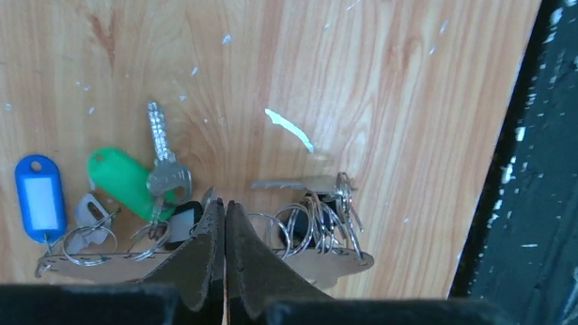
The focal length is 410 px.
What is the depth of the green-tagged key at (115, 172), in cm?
20.8
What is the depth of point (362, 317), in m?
0.033
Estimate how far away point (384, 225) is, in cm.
22.8
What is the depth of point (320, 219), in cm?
20.8
